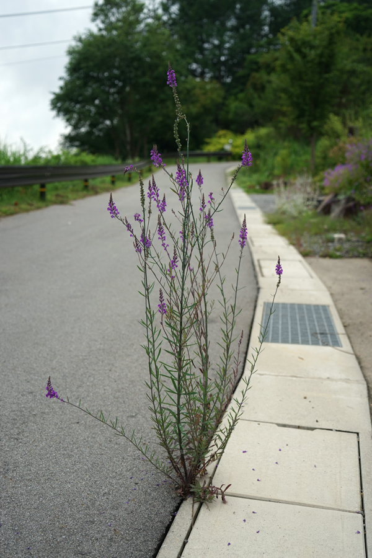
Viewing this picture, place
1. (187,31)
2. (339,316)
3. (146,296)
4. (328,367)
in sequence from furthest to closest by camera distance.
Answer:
1. (187,31)
2. (339,316)
3. (328,367)
4. (146,296)

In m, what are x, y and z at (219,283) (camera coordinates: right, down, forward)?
(0.42, 0.05, 5.86)

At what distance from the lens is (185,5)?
57.1m

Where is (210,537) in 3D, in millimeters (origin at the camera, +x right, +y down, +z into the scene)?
(104, 1094, 1963)

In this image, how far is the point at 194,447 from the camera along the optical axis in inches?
91.8

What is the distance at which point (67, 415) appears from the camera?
2.96 m

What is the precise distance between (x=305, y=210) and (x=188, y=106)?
32.4 metres

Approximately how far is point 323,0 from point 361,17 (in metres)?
8.45

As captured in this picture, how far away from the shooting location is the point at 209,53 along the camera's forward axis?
5581 centimetres

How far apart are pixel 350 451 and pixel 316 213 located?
8.97 meters

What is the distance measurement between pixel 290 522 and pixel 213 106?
49.9m

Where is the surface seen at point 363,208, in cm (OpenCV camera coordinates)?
(349, -140, 912)

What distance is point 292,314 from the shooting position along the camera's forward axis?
4.75 m

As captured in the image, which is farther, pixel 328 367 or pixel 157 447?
pixel 328 367

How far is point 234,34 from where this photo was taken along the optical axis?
57188mm

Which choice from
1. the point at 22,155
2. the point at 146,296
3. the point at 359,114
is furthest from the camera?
the point at 359,114

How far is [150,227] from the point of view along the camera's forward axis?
8.77m

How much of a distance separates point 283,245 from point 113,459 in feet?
20.3

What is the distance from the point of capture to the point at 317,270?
654 centimetres

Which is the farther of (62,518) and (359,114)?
(359,114)

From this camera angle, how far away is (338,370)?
11.5 ft

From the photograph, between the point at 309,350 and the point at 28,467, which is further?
the point at 309,350

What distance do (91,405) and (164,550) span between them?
1277 mm
